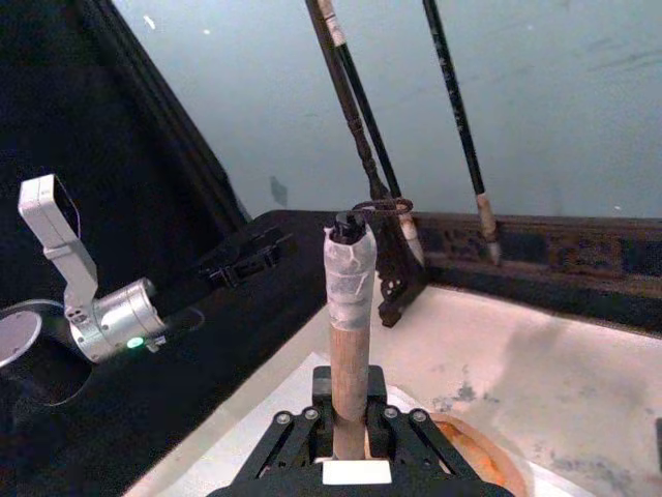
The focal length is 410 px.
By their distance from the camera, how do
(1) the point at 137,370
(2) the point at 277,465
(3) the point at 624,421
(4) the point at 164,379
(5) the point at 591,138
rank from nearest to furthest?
(2) the point at 277,465 < (3) the point at 624,421 < (5) the point at 591,138 < (4) the point at 164,379 < (1) the point at 137,370

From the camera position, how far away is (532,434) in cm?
27.8

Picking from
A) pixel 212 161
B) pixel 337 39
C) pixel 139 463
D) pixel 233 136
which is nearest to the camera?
pixel 337 39

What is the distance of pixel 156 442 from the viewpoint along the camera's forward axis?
0.442 metres

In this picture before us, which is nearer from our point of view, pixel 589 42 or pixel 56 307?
pixel 589 42

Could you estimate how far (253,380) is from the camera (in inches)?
18.04

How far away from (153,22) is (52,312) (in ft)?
2.201

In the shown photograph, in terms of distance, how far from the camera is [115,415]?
520mm

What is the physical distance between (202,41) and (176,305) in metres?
0.562

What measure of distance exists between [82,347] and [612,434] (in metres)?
0.423

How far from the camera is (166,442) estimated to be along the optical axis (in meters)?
0.435

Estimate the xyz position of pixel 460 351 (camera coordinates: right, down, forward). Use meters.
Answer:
(0.119, 0.093, 0.367)

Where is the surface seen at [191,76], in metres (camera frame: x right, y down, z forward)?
(-0.282, -0.357, 0.836)

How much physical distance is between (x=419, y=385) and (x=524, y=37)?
0.340 meters

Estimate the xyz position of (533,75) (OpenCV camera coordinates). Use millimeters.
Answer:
(203, -172, 400)

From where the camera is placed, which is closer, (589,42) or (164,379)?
(589,42)

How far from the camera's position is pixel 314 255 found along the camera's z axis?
0.653 meters

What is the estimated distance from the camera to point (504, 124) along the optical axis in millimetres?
452

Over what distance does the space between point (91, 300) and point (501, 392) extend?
0.355 metres

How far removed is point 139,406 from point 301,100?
0.503 m

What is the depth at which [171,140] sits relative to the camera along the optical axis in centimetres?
94.0

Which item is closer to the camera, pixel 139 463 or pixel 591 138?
pixel 591 138

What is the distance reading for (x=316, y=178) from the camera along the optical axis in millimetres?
765
